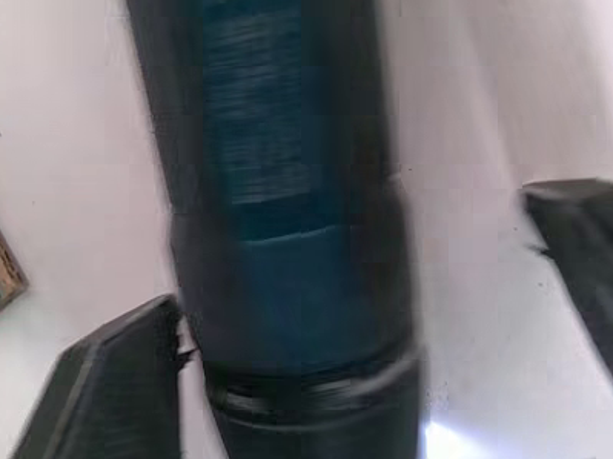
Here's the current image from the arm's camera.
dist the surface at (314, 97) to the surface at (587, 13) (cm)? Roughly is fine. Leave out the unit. 5
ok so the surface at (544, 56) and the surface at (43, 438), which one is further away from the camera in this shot surface at (544, 56)
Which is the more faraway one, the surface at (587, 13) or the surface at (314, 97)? surface at (587, 13)
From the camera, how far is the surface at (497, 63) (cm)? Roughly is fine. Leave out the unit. 10
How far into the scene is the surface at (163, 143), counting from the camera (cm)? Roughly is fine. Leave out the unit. 8
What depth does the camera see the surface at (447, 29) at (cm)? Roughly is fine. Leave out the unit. 10
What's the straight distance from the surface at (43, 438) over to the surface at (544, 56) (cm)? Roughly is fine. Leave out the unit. 9
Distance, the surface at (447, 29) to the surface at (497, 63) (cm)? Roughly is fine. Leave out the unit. 1
